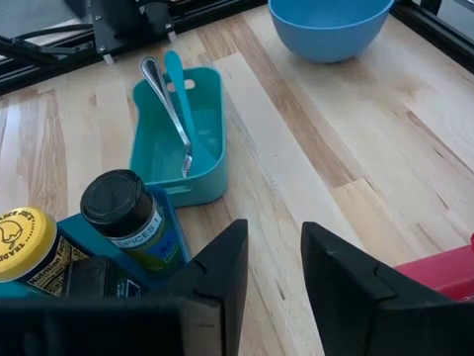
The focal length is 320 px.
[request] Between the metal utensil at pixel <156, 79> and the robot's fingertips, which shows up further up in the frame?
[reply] In the frame, the metal utensil at pixel <156, 79> appears further up.
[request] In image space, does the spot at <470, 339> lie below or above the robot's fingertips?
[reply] In the picture, the spot at <470, 339> is below the robot's fingertips.
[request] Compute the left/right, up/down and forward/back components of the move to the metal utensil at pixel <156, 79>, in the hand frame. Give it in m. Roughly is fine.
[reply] Travel 0.11 m left, 0.03 m up and 0.28 m forward.
